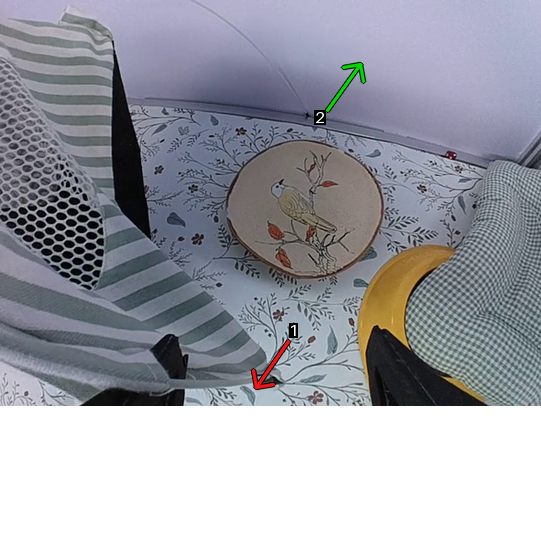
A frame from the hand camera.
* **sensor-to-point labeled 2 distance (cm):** 37.5
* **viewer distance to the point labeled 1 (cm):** 27.1
